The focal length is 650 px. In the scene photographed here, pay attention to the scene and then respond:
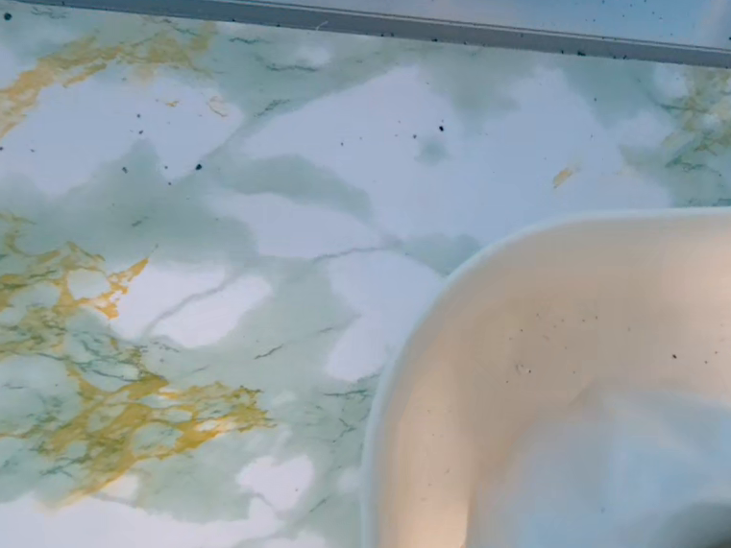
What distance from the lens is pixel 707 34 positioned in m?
0.22

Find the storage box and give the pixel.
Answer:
(422, 405)

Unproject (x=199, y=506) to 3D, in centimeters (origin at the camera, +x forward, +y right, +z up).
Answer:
(19.1, -4.5, -6.2)

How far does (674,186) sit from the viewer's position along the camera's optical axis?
20.0cm

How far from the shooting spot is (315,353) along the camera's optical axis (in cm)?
19.7

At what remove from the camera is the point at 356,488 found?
0.19m

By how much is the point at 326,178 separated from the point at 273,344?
0.162 ft

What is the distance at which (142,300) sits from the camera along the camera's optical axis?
0.20 metres

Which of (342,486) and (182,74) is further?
(182,74)

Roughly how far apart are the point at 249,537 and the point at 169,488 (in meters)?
0.03

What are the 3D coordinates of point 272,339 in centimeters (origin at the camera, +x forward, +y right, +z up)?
(19.8, -2.5, -1.9)

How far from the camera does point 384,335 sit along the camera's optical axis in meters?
0.20

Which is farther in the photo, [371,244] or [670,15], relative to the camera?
[670,15]

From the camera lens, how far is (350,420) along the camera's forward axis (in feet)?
0.63

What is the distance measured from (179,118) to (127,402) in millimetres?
79

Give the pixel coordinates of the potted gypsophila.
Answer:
[600, 496]

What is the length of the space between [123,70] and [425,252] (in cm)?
10.1

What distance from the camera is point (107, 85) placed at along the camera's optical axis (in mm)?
215
